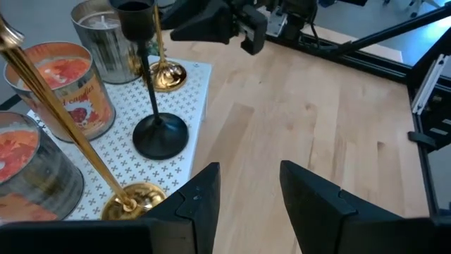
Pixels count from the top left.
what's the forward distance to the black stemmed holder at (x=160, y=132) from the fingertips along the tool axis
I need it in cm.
15.2 centimetres.

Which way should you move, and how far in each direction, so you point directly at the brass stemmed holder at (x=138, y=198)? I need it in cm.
10.0 centimetres left and 8.9 centimetres down, then it's aligned.

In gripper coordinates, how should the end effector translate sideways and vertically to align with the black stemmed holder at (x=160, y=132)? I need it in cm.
The alignment correction needed for the black stemmed holder at (x=160, y=132) in the end effector's frame is 8.9 centimetres left and 4.0 centimetres down.

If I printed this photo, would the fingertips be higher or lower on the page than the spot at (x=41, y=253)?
The fingertips are higher in the photo.

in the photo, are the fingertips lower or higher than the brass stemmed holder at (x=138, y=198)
In the photo, the fingertips appear higher than the brass stemmed holder at (x=138, y=198).

